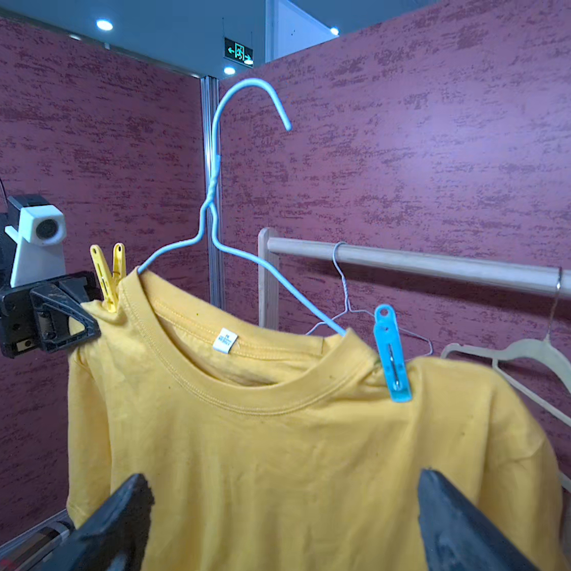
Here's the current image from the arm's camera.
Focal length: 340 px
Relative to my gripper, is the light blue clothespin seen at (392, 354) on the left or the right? Right.
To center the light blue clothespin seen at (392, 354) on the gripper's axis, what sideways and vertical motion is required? Right 67 mm, then down 34 mm.
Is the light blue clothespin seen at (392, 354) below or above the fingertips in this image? Above.
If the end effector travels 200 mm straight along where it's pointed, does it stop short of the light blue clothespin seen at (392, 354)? Nope.
